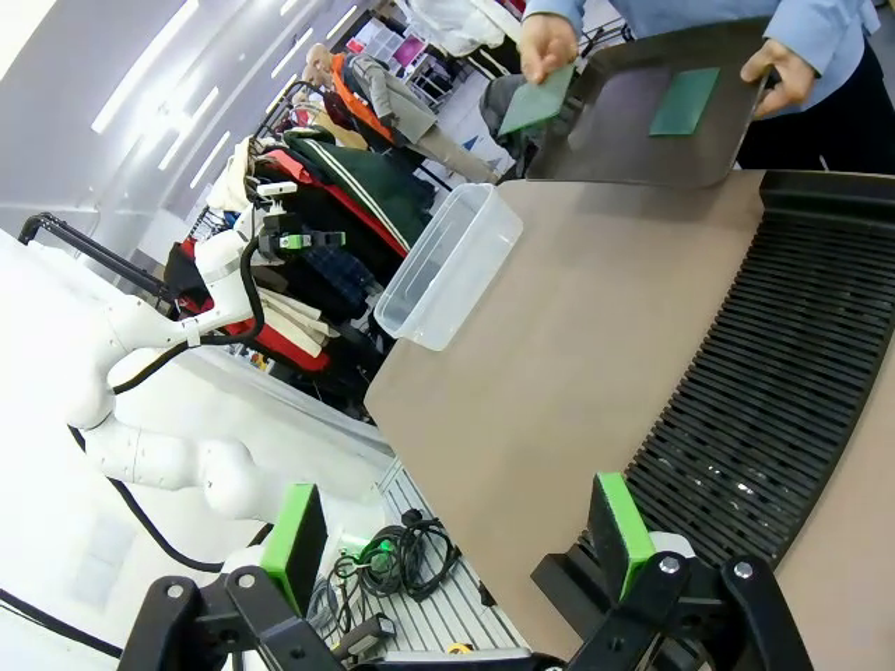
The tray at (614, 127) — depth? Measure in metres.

roughly 0.663 m

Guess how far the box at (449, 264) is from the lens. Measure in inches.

roughly 33.5 in

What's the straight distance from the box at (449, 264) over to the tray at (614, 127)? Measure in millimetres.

roughly 354 mm

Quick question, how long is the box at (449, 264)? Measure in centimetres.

roughly 29.7 cm

